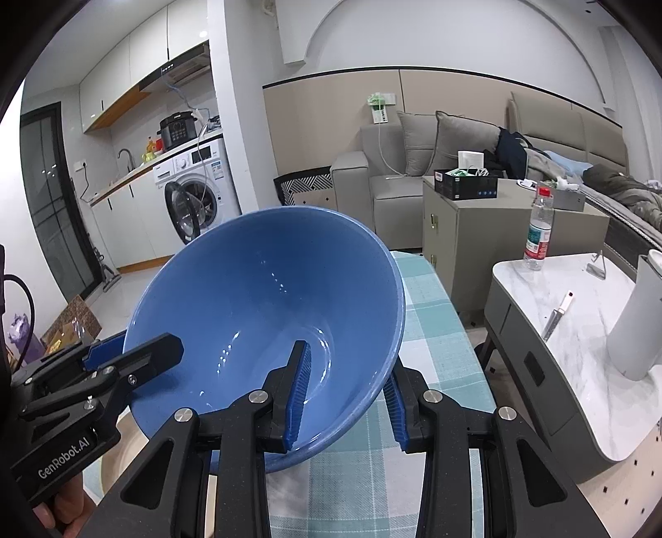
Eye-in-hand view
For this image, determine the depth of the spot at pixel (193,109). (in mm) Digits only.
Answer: 1294
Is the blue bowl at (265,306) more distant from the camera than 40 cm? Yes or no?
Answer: No.
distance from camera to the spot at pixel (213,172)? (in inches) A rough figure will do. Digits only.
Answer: 52
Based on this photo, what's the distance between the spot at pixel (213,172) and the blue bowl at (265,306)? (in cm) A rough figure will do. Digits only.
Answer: 153
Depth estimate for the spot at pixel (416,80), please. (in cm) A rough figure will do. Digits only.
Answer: 135
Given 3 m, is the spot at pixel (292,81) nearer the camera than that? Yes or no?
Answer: Yes.
